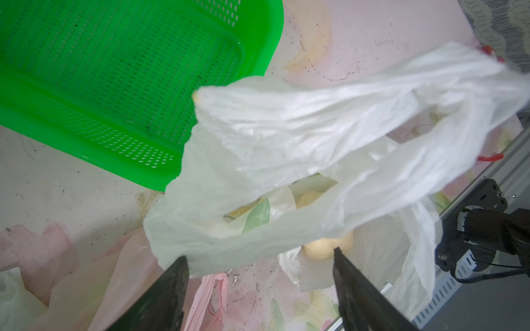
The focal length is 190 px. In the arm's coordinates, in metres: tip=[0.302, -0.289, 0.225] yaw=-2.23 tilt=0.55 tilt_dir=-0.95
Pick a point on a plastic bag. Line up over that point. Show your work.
Plastic bag: pixel (275, 132)
Spot straight below the gripper: (239, 201)
Offset right in the image ≈ -0.002 m
Offset up in the image ≈ 0.058 m
Image right, in the arm's axes = (cos(yaw), sin(yaw)) = (cos(-2.23), sin(-2.23)) = (-0.612, -0.790)
Image up, in the arm's axes = (-sin(yaw), cos(yaw)) = (0.790, -0.612)
Move = offset right × image right + offset up × image up = -0.002 × (-0.612, -0.790) + 0.058 × (0.790, -0.612) = (0.047, -0.034) m
Goal = tip + move = (0.302, -0.289) + (0.047, -0.034) = (0.349, -0.323) m
Length of the move = √(0.047² + (-0.034)²) = 0.058 m
Lined up to begin with (within 0.02 m)? 0.058 ≥ 0.02, so no
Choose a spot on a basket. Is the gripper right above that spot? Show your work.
Basket: pixel (105, 66)
Spot straight below the gripper: (239, 201)
Offset right in the image ≈ -0.193 m
Offset up in the image ≈ 0.188 m
Image right, in the arm's axes = (cos(yaw), sin(yaw)) = (cos(-2.23), sin(-2.23)) = (-0.612, -0.790)
Image up, in the arm's axes = (-sin(yaw), cos(yaw)) = (0.790, -0.612)
Move = offset right × image right + offset up × image up = -0.193 × (-0.612, -0.790) + 0.188 × (0.790, -0.612) = (0.267, 0.037) m
Goal = tip + move = (0.302, -0.289) + (0.267, 0.037) = (0.569, -0.252) m
Length of the move = √(0.267² + 0.037²) = 0.270 m
Lined up (within 0.02 m)? 0.270 ≥ 0.02, so no
